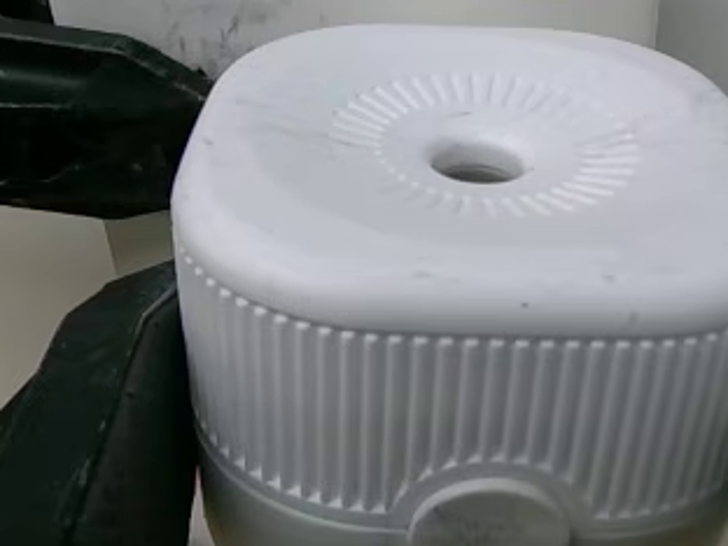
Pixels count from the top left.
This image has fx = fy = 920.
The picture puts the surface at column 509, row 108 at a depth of 3.7 inches.
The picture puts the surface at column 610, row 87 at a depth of 3.9 inches.
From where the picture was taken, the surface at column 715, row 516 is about 3.2 inches away.
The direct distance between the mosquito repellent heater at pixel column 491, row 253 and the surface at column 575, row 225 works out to 0.3 inches.
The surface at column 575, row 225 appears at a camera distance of 2.9 inches.
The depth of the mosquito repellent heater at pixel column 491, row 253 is 2.7 inches.
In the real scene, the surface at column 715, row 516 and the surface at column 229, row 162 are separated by 2.1 inches, point to point.
